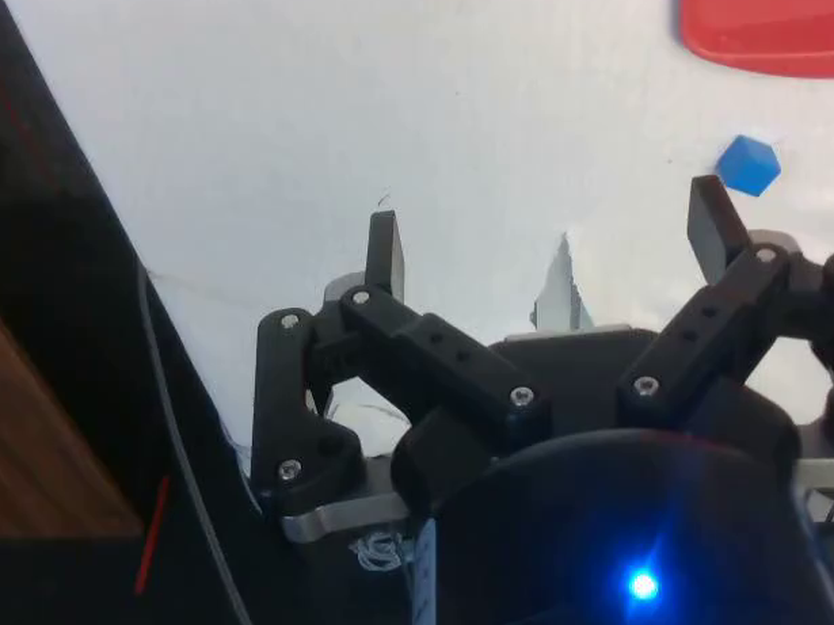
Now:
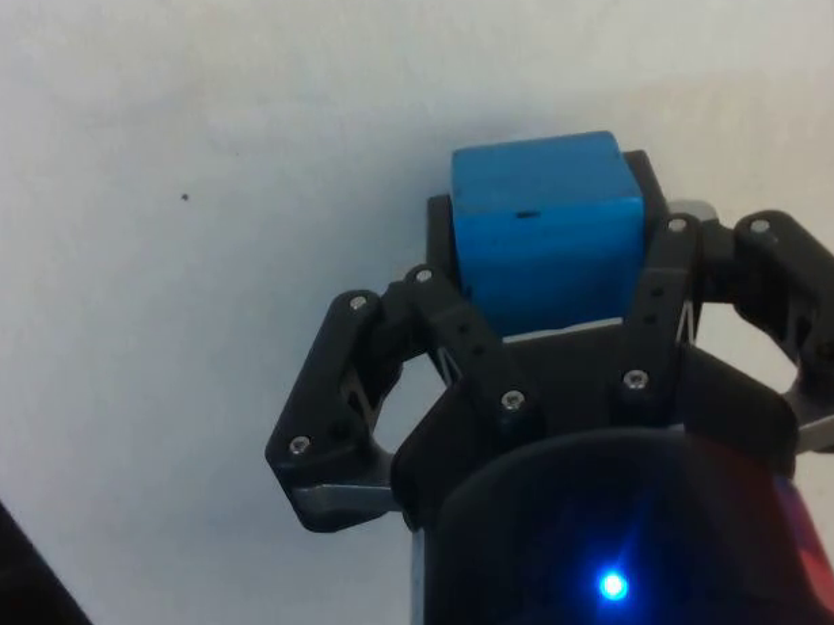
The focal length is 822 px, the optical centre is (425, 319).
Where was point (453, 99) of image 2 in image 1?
out of view
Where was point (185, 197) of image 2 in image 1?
out of view
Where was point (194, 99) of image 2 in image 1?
out of view
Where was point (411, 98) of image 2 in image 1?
out of view
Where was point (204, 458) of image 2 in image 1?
out of view
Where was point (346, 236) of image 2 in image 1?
out of view
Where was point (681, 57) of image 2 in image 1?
out of view
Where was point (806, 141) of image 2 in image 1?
out of view
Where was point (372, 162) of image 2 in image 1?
out of view
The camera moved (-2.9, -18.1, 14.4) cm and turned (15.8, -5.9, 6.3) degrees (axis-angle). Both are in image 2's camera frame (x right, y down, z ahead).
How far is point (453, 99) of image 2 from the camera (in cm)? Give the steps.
In image 1: out of view, so can't triangulate
Depth ≈ 30.9 cm
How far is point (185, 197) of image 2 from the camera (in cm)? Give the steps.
In image 1: out of view, so can't triangulate
Depth ≈ 33.6 cm
